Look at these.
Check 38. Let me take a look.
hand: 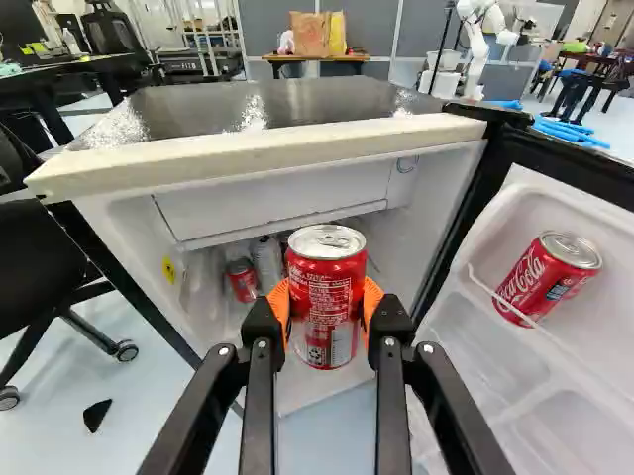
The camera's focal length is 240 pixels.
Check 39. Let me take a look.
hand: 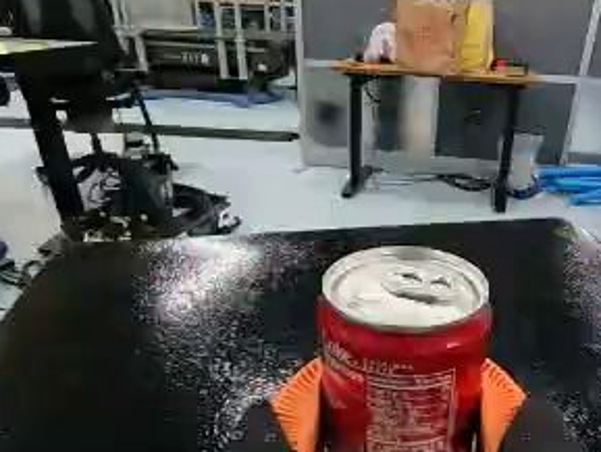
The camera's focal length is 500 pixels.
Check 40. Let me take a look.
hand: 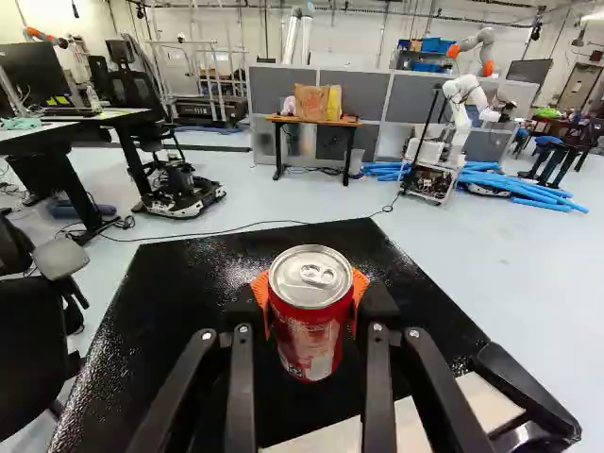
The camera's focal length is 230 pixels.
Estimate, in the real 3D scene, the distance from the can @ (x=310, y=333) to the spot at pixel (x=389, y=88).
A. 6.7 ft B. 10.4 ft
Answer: B
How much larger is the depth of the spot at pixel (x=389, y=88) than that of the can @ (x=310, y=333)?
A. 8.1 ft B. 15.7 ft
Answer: A
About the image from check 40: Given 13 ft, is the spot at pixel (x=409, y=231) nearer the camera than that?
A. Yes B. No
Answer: A
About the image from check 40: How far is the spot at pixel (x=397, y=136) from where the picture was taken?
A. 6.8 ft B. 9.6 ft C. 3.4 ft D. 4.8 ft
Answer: B
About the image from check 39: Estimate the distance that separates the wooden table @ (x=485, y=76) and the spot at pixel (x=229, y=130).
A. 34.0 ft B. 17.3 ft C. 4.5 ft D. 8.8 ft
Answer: D
